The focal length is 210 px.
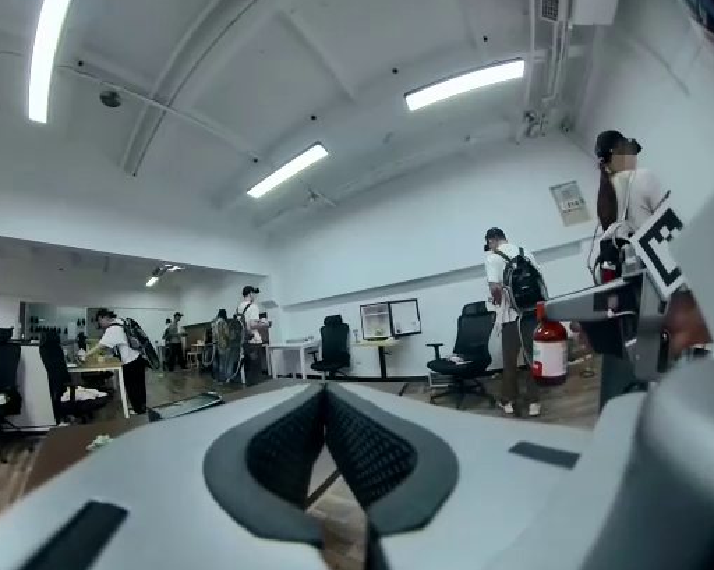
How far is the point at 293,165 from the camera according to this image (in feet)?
6.924

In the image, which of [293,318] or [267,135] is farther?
[293,318]

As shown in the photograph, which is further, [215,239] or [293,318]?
[293,318]

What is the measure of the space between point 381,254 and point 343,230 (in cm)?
79.6

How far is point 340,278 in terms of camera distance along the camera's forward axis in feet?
11.558

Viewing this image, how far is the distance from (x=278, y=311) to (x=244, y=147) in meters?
3.024

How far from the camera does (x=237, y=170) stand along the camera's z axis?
8.622 ft

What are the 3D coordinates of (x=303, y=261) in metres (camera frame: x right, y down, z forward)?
(-1.002, -0.449, 3.839)

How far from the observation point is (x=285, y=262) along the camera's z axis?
400.1cm

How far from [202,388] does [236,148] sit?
13.961 feet

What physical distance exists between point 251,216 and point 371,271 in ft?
8.750

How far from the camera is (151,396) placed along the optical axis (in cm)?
237.9

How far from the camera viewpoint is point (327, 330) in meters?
3.510

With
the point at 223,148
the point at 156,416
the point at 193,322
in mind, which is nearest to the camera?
the point at 156,416

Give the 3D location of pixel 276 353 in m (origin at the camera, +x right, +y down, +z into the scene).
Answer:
(-1.606, 1.414, 3.972)

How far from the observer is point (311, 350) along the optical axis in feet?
11.634

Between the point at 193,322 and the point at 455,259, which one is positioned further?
the point at 193,322

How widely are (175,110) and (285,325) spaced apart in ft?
12.461

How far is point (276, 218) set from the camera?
3.676 m

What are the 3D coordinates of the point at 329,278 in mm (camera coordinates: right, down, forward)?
(-467, -121, 3609)

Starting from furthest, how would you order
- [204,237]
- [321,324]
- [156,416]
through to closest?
1. [321,324]
2. [204,237]
3. [156,416]

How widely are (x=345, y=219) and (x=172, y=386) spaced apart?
4798 mm

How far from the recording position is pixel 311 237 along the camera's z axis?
3.777 m
